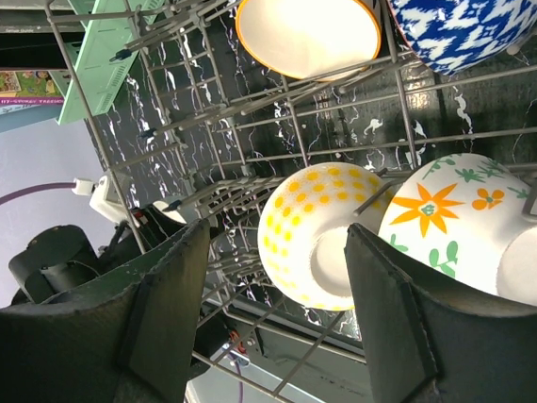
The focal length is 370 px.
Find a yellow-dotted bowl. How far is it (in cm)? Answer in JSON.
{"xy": [318, 233], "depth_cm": 24.7}
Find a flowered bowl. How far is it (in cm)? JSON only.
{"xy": [464, 224], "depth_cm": 19.1}
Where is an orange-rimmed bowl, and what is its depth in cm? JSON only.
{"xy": [304, 15], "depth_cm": 29.9}
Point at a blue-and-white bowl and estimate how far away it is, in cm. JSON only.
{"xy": [455, 1], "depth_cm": 15.7}
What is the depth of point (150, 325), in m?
0.08
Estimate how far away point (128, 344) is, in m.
0.07
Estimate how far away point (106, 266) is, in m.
0.41
